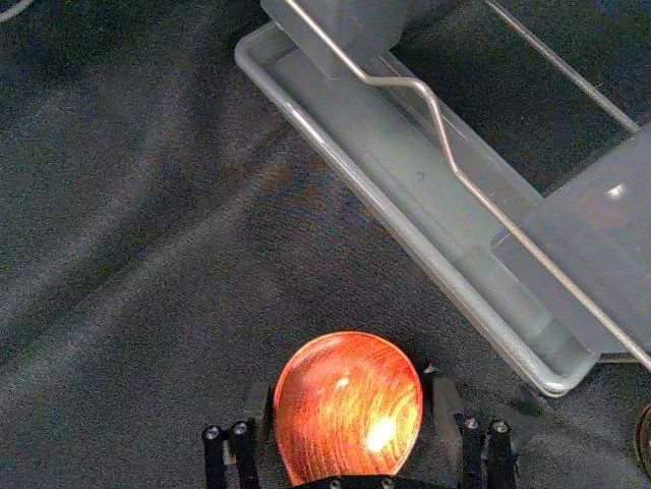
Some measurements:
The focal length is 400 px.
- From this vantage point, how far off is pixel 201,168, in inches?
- 8.4 inches.
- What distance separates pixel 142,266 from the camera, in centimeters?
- The camera is 19.6 centimeters from pixel 142,266.
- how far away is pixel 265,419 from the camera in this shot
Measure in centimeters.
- Pixel 265,419 sits about 14.2 centimeters away.
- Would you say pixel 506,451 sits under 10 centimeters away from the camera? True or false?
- False
